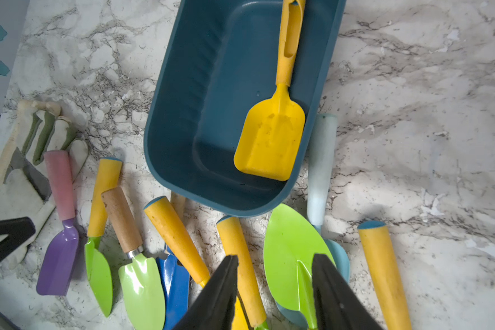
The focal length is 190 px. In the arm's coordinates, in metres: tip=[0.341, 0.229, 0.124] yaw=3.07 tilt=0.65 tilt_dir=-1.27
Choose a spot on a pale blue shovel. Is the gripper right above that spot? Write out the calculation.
Pale blue shovel: at (321, 168)
Going straight down, the gripper lands at: (297, 229)
Offset right in the image: about 0.025 m
Offset up in the image: about 0.056 m
Image right, in the arm's axes = (cos(yaw), sin(yaw)) = (cos(3.07), sin(3.07)) = (-0.997, 0.072)
Image up, in the arm's axes = (-sin(yaw), cos(yaw)) = (-0.072, -0.997)
Move = offset right * image right + offset up * image up = 0.025 * (-0.997, 0.072) + 0.056 * (-0.072, -0.997) = (-0.029, -0.054) m
Target = tip + move = (0.341, 0.229) + (-0.029, -0.054) = (0.312, 0.175) m
Distance to move = sqrt((-0.029)^2 + (-0.054)^2) = 0.061 m
Lined up (within 0.02 m)? 0.061 >= 0.02, so no
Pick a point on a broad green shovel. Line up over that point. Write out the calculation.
Broad green shovel: at (290, 241)
Going straight down, the gripper lands at: (297, 229)
Offset right in the image: about -0.006 m
Offset up in the image: about -0.011 m
Image right, in the arm's axes = (cos(yaw), sin(yaw)) = (cos(3.07), sin(3.07)) = (-0.997, 0.072)
Image up, in the arm's axes = (-sin(yaw), cos(yaw)) = (-0.072, -0.997)
Move = offset right * image right + offset up * image up = -0.006 * (-0.997, 0.072) + (-0.011) * (-0.072, -0.997) = (0.007, 0.011) m
Target = tip + move = (0.341, 0.229) + (0.007, 0.011) = (0.348, 0.240) m
Distance to move = sqrt(0.007^2 + 0.011^2) = 0.013 m
Lined up to begin with (within 0.02 m)? 0.013 < 0.02, so yes
